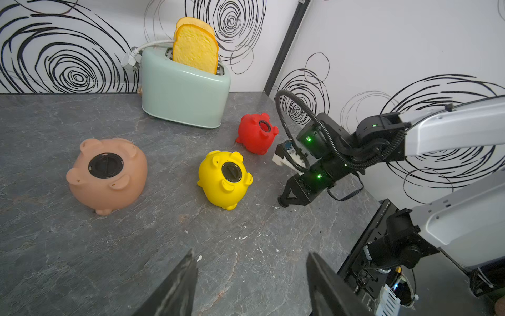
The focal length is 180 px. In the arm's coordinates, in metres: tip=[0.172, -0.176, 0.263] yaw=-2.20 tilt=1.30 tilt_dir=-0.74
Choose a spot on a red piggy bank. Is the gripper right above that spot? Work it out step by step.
Red piggy bank: at (252, 137)
Where the gripper would land: below the picture
Offset right in the picture ≈ 0.081 m
Offset up in the picture ≈ 0.381 m
Picture right, in the arm's axes = (cos(yaw), sin(yaw)) = (cos(-2.20), sin(-2.20)) = (-0.589, -0.808)
Picture up, in the arm's axes = (-sin(yaw), cos(yaw)) = (0.808, -0.589)
Move = offset right · picture right + offset up · picture up = 0.081 · (-0.589, -0.808) + 0.381 · (0.808, -0.589) = (0.260, -0.290) m
New position = tip + move = (0.172, -0.176) + (0.260, -0.290) = (0.432, -0.466) m
Distance to move = √(0.260² + (-0.290)²) = 0.389 m
Lined up (within 0.02 m)? 0.389 ≥ 0.02, so no
